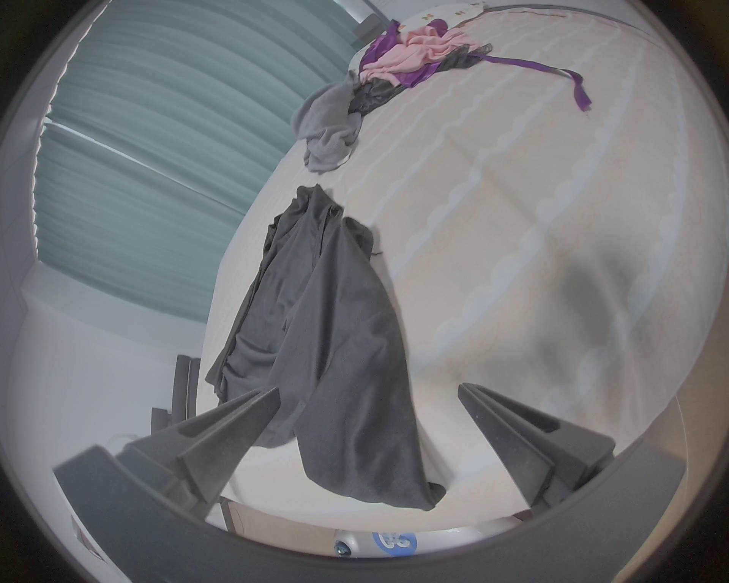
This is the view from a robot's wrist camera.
[INFO] depth diff the surface at [276, 448] - the surface at [533, 247] (centimetres): 9.8
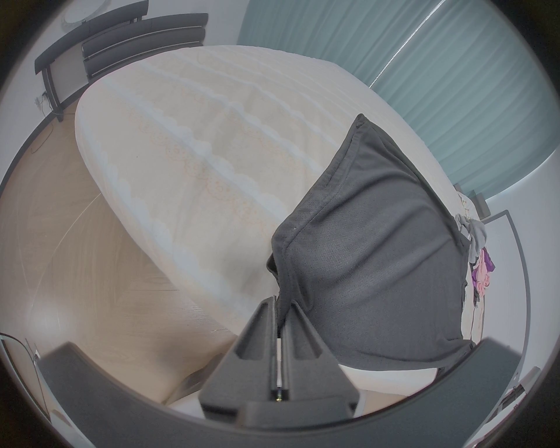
[INFO] depth diff the surface at [274, 150] - the surface at [141, 207] (centimetres): 5.9
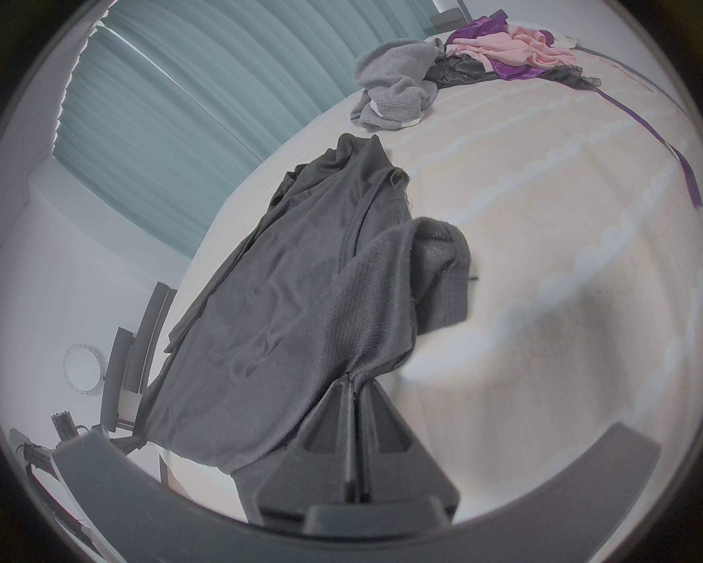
[INFO] depth diff the surface at [226, 163] - the surface at [381, 141] (centimetres): 100.3
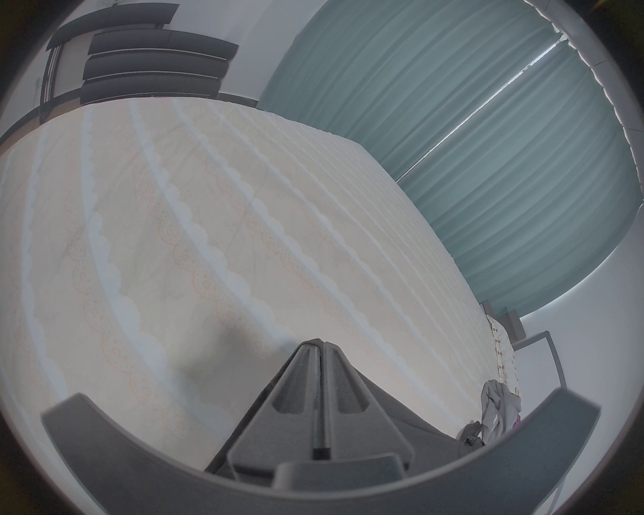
[INFO] depth diff the surface at [398, 167] - the surface at [324, 311] (centimetres): 97.7
